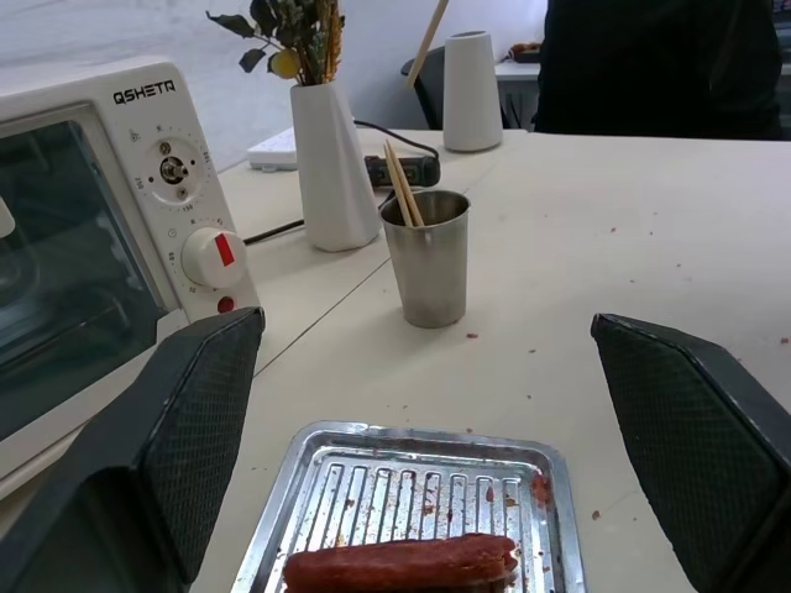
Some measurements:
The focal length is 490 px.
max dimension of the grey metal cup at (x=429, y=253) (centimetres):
10.4
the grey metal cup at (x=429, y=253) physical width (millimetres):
55
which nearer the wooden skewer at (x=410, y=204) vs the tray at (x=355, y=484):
tray
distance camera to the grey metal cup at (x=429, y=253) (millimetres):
343
